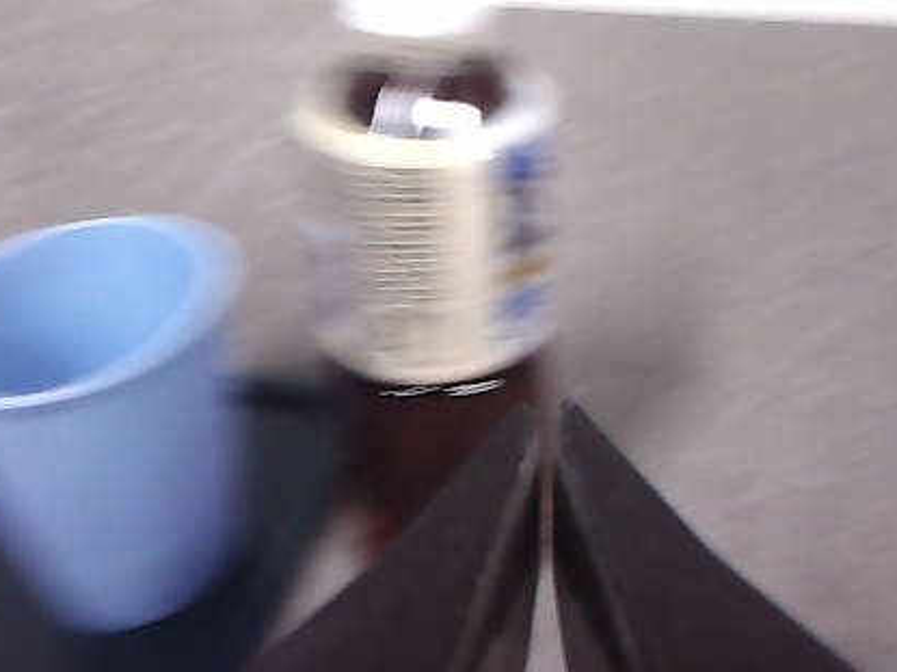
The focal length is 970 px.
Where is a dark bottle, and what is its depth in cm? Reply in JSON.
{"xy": [424, 128], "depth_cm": 22.4}
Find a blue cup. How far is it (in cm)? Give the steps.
Pixel: (59, 366)
Endpoints: (5, 243), (232, 550)
Size in pixels = sqrt((232 - 5)^2 + (550 - 243)^2) = 382 px
True size ≈ 12.1 cm
Distance = focal length * true size / size in pixels = 970 * 12.1 / 382 = 30.7 cm
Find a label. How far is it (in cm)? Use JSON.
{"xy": [429, 232], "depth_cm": 23.2}
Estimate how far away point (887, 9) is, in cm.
69.3
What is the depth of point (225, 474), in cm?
30.6
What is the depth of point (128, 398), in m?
0.252
